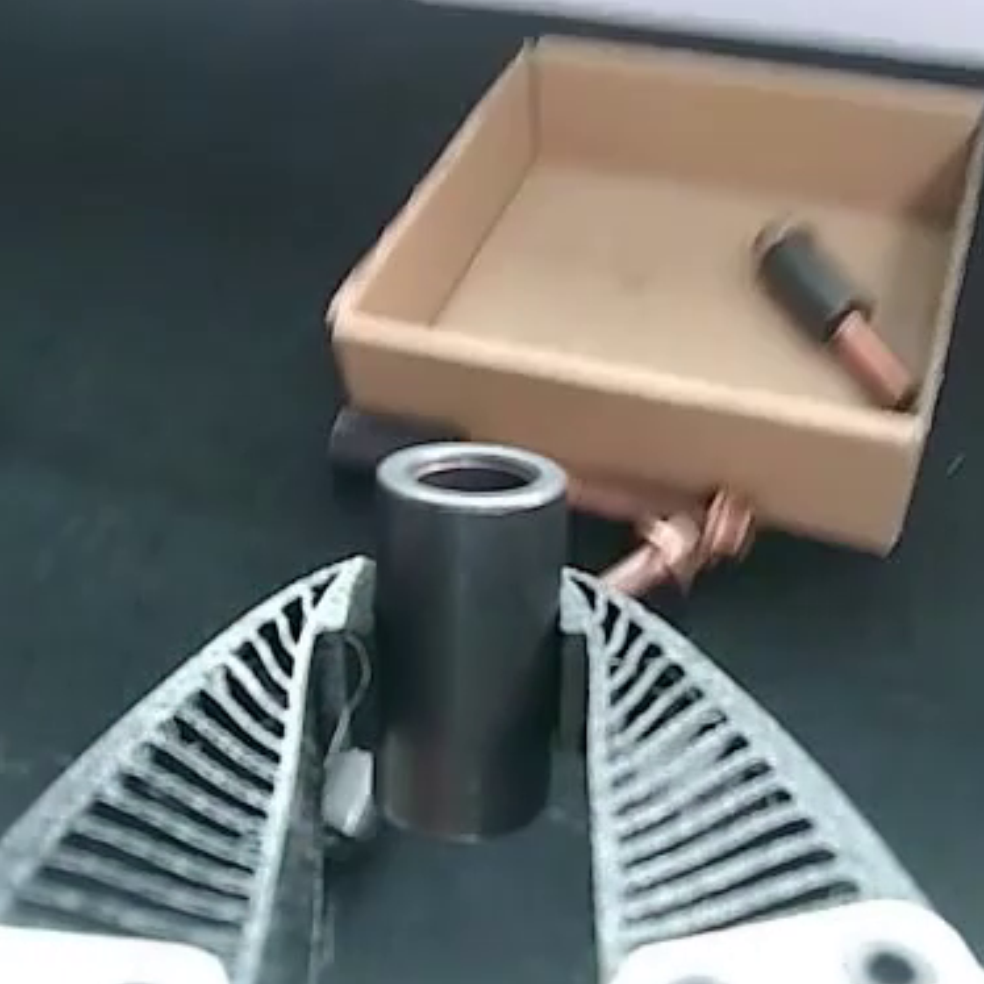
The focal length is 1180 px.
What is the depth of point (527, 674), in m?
0.12
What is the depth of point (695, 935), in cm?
8.4
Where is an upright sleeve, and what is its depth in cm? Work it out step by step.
Location: (469, 680)
Endpoints: (471, 445), (475, 837)
Size in the image = √((475 - 471)² + (837 - 445)²) = 392 px
True size ≈ 4.1 cm
Distance from the camera = focal length × true size / size in the image = 1180 × 4.1 / 392 = 12.3 cm
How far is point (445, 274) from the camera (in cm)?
38.6
